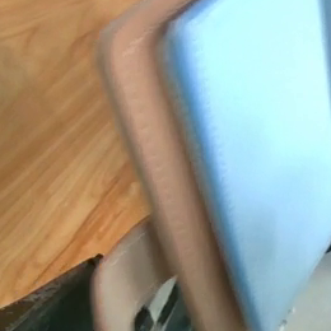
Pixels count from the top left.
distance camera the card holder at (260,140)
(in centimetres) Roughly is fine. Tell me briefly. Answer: The card holder at (260,140) appears at a camera distance of 12cm.
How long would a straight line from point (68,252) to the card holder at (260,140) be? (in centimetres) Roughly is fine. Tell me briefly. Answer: distance from point (68,252) to the card holder at (260,140) is roughly 26cm
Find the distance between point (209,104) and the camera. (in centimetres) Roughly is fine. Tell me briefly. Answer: From the viewpoint of this photo, point (209,104) is 10cm away.
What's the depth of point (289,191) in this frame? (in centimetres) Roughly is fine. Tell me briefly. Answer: Point (289,191) is at a depth of 13cm.
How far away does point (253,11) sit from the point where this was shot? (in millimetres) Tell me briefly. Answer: The distance between the lens and point (253,11) is 106mm.
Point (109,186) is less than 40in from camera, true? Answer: yes
